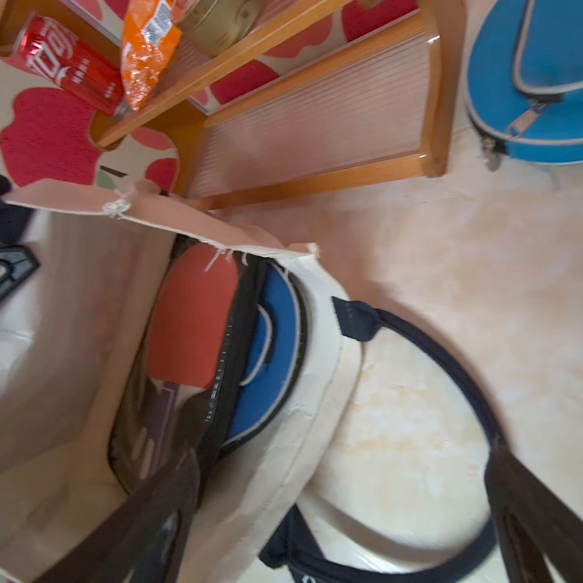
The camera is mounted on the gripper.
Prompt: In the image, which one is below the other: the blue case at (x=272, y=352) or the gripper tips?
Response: In the image, the gripper tips are below the blue case at (x=272, y=352).

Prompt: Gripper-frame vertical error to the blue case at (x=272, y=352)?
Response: It's 115 mm down in the gripper's frame.

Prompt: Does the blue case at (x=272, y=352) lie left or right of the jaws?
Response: It's left for the blue case at (x=272, y=352).

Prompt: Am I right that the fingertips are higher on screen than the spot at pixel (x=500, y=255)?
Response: No.

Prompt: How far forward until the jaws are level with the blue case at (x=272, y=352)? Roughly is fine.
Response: Still 198 mm.

